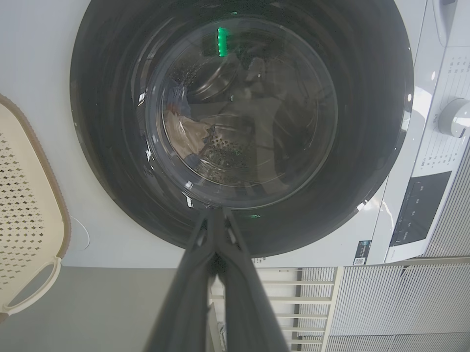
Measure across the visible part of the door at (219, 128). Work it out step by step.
Actual span ≈ 47.6 cm
Edges: (75, 128), (399, 128)
Span in the image = 399 − 75 = 324 px
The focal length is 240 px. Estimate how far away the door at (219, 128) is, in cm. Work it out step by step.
Distance = focal length × actual span ÷ span in the image = 240 × 47.6 ÷ 324 = 35.3 cm
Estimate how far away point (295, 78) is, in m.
0.356
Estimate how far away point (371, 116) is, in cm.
33.1
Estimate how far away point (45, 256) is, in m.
0.408
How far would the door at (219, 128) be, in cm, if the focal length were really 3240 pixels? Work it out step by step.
Distance = focal length × actual span ÷ span in the image = 3240 × 47.6 ÷ 324 = 476.0 cm
